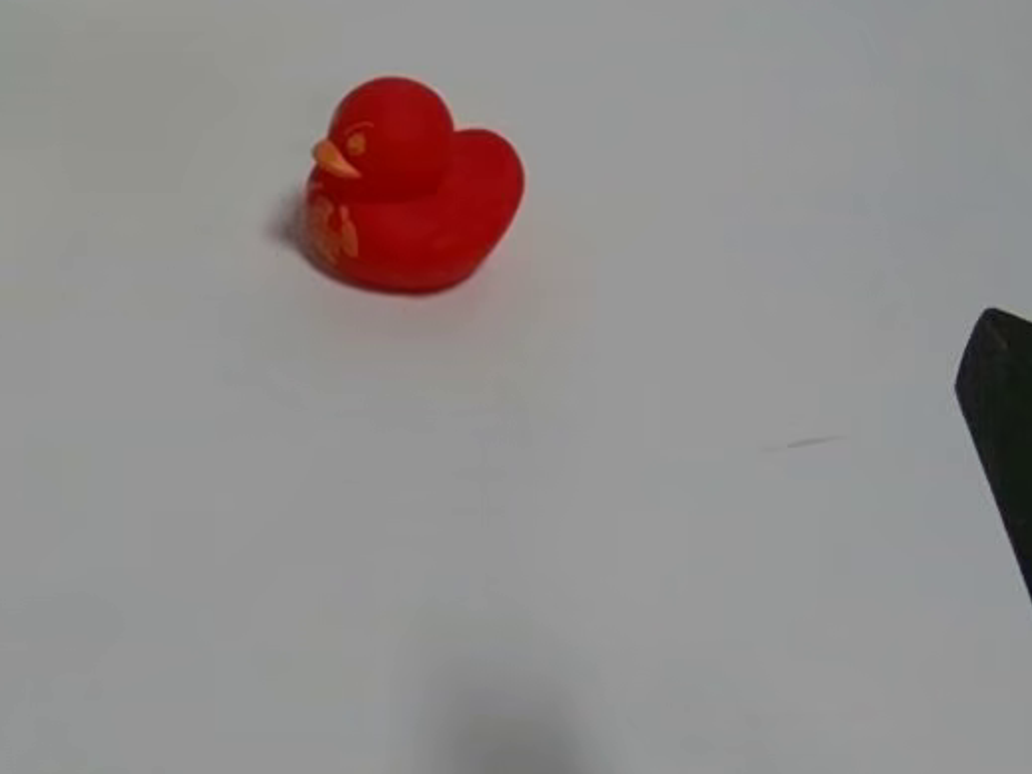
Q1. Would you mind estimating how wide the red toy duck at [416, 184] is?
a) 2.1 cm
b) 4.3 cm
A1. b)

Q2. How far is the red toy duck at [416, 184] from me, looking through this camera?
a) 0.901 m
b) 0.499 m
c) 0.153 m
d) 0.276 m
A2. d)

